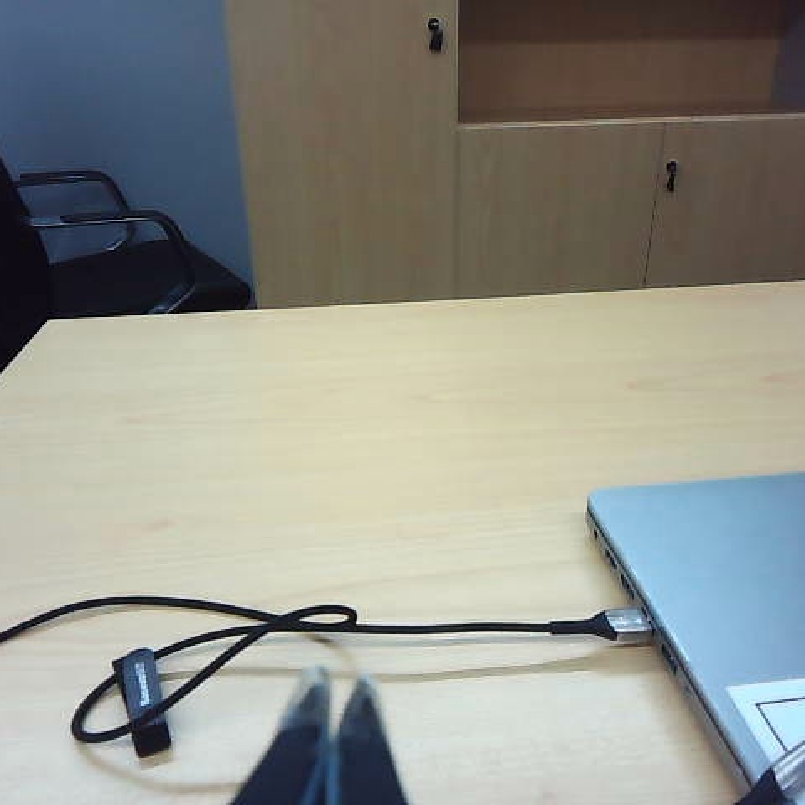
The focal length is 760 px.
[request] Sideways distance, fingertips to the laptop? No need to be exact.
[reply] 7 inches right
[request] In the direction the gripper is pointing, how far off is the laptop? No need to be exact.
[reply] 7 inches
